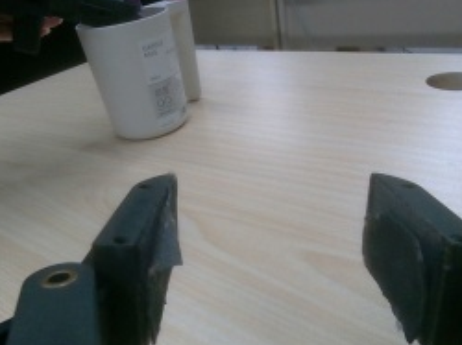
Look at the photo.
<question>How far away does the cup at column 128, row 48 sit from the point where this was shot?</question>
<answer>30 centimeters</answer>
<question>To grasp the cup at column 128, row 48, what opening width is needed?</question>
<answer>7 centimeters</answer>
